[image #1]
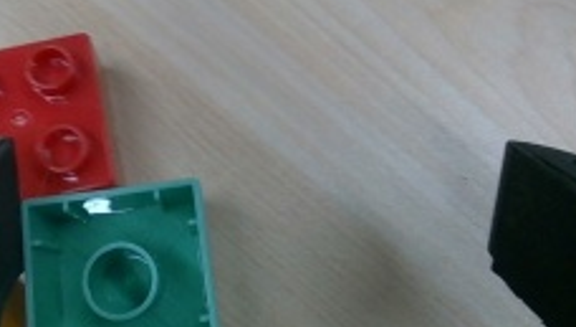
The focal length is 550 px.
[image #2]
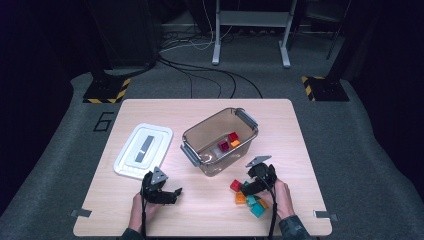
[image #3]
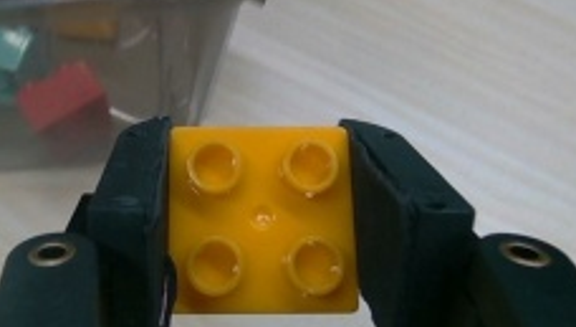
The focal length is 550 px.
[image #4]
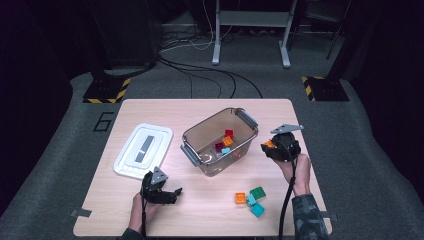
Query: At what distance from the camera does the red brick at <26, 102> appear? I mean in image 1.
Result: Maybe 9.9 cm.
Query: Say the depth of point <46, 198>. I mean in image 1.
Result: It's about 8.6 cm away.
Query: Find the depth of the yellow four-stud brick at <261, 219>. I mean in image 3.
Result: I'd say 9.6 cm.
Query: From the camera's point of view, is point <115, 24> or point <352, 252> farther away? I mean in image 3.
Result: Point <115, 24> is further.
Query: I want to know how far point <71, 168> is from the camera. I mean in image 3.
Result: Looks like 23.3 cm.
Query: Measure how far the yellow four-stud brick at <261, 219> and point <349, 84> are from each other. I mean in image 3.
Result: About 19.2 cm apart.
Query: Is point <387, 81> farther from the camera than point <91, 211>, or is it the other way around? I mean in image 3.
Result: It's point <387, 81>.
